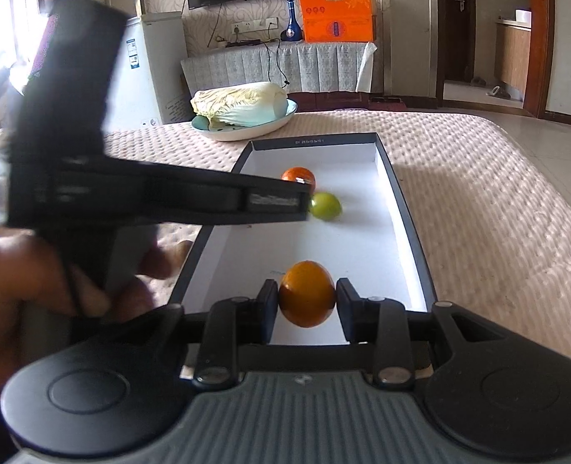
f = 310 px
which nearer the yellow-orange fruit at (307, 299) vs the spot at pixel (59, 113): the spot at pixel (59, 113)
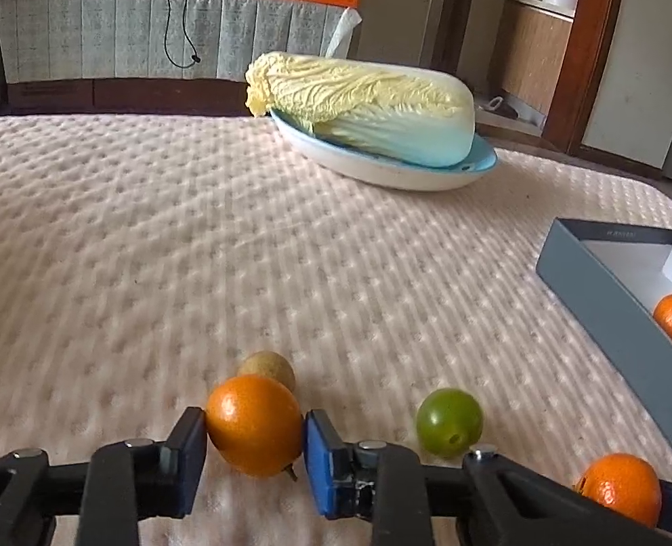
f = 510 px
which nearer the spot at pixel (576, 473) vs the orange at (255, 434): the orange at (255, 434)
